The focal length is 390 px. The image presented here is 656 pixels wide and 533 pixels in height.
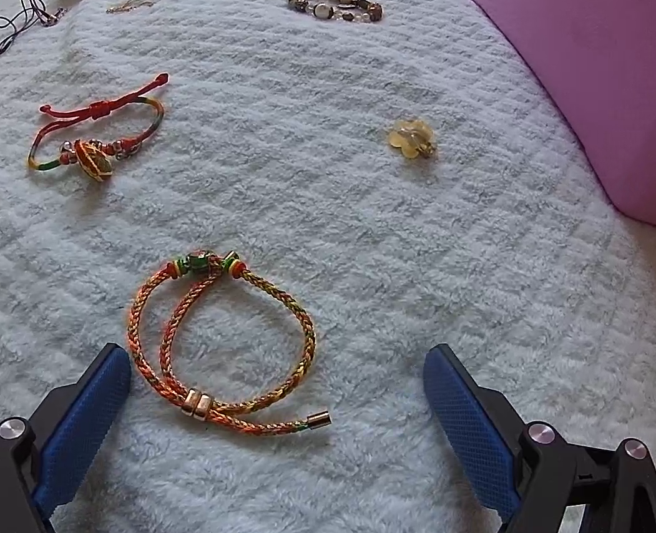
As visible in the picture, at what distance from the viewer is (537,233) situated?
0.144 metres

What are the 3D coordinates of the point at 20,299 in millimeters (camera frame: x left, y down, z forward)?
(110, 13, 106)

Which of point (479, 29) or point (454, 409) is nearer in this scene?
point (454, 409)

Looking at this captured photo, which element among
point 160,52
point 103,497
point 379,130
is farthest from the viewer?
point 160,52

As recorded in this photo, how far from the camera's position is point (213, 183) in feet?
0.463

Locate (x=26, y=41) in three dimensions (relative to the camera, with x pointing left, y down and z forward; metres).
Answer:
(0.256, -0.199, 0.213)

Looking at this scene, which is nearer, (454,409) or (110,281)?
(454,409)

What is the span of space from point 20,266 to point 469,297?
6.57 inches

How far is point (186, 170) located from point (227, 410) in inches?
3.77

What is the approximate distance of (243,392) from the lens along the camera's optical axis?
0.339 ft

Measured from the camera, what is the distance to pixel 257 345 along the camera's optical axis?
0.111 meters

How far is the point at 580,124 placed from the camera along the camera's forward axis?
0.176m

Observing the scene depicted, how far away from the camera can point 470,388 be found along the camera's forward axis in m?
0.090

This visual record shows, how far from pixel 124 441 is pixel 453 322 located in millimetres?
107

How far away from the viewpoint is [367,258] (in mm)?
131

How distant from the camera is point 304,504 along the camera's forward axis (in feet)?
0.290

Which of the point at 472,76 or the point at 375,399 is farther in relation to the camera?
the point at 472,76

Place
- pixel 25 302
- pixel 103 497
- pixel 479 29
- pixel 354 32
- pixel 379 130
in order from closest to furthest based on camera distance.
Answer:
pixel 103 497 < pixel 25 302 < pixel 379 130 < pixel 354 32 < pixel 479 29

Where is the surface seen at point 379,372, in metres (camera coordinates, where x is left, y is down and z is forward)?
(-0.016, 0.031, 0.110)

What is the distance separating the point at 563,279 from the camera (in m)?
0.134

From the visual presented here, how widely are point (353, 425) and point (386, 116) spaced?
13.7cm

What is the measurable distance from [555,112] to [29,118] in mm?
316

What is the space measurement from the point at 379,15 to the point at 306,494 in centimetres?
28.7
